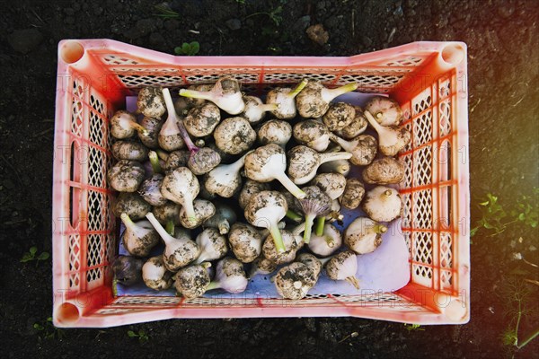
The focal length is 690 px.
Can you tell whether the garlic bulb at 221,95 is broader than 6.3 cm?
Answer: no
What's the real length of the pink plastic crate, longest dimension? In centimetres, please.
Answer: 64 cm
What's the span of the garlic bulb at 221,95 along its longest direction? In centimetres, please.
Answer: 10 cm
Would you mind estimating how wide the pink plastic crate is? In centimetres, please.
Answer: 40 cm
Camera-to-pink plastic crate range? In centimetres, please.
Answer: 111 cm
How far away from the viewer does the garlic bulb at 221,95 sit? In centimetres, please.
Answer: 106 cm
